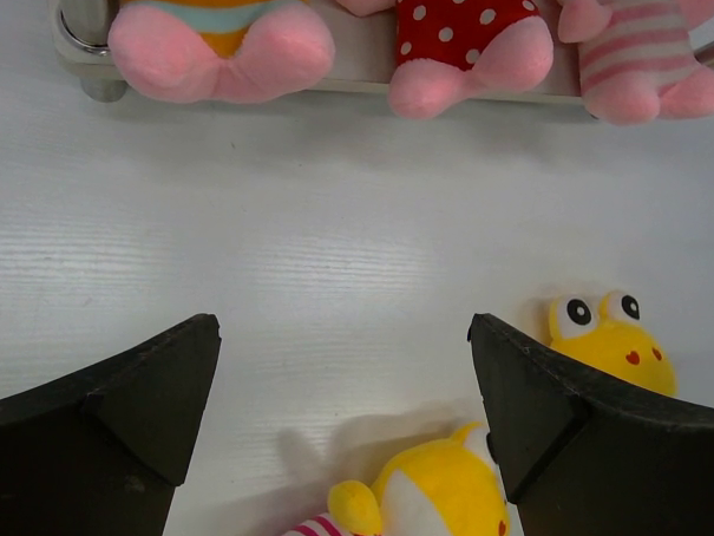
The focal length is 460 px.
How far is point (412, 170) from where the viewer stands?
14.92 inches

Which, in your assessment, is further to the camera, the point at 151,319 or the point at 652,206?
the point at 652,206

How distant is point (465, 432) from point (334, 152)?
0.753 feet

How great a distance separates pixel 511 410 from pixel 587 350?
31.5 centimetres

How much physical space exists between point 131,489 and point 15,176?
24.4 cm

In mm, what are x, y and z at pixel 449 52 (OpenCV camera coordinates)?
(52, -120, 258)

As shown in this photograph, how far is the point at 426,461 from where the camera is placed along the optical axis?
30.1 centimetres

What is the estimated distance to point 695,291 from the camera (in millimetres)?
537

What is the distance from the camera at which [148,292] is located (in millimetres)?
288

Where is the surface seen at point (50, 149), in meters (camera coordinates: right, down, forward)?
(-0.180, -0.070, 0.271)

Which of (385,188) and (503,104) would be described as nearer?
(385,188)

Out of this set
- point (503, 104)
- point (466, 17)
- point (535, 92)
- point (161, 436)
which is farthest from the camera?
point (503, 104)

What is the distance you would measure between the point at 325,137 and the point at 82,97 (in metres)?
0.158

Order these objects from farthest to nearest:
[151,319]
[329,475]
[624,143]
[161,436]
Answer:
[624,143]
[329,475]
[151,319]
[161,436]

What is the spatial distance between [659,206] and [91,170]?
560 mm

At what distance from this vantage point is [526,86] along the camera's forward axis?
0.813 feet

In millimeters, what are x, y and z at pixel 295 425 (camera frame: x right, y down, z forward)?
(-43, 110, 321)

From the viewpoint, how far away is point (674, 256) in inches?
20.64

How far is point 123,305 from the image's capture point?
28.2 centimetres

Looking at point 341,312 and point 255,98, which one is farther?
point 341,312

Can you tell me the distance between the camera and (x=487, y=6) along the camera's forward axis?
242 mm

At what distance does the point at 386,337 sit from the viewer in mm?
357
